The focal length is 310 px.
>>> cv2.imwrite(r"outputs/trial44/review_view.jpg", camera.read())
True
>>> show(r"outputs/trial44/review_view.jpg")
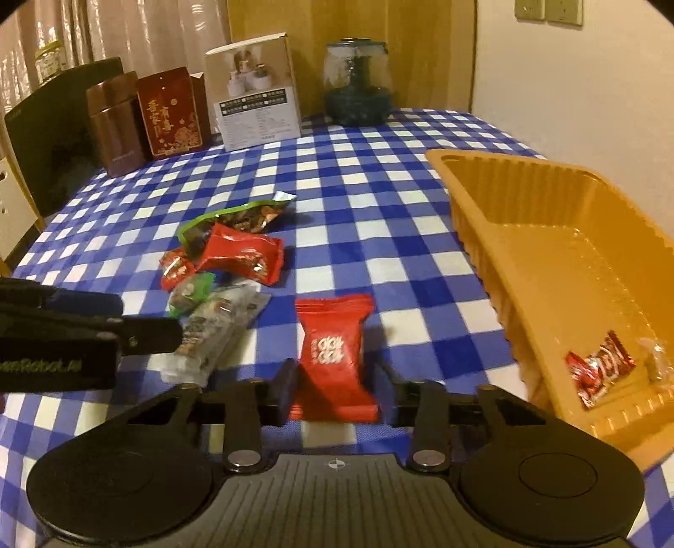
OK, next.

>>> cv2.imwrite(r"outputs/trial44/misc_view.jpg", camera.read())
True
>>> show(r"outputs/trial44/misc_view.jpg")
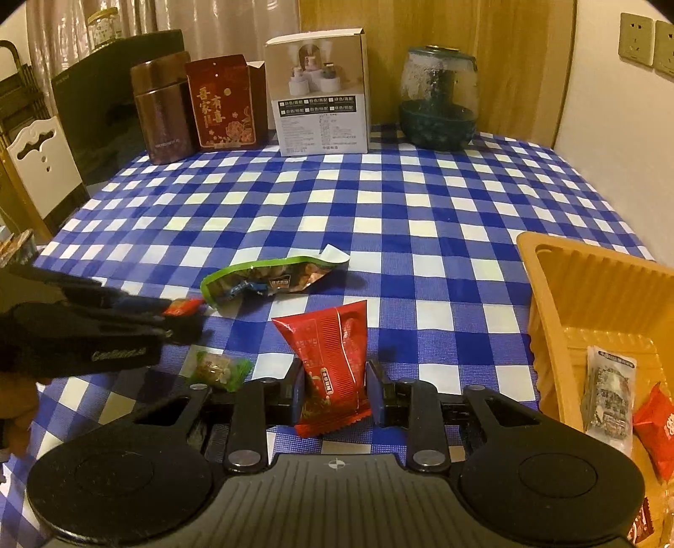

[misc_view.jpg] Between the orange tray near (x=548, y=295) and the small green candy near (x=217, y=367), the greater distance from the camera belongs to the small green candy.
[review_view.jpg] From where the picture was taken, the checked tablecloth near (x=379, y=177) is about 35.2 centimeters away.
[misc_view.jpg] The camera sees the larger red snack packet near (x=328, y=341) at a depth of 14.0 centimeters.
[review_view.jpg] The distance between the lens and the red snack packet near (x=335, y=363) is 13.5 centimeters.
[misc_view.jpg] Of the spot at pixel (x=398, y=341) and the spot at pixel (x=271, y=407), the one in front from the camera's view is the spot at pixel (x=271, y=407).
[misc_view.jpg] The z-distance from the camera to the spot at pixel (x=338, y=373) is 13.5 centimeters.
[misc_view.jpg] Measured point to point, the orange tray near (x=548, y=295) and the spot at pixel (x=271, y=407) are 15.1 centimeters apart.
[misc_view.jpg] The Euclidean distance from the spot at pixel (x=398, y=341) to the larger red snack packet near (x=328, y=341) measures 8.4 centimeters.
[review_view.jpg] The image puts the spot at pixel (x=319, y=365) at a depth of 13.5 centimeters.
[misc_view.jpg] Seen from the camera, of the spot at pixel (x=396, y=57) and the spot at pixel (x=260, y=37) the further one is the spot at pixel (x=260, y=37).
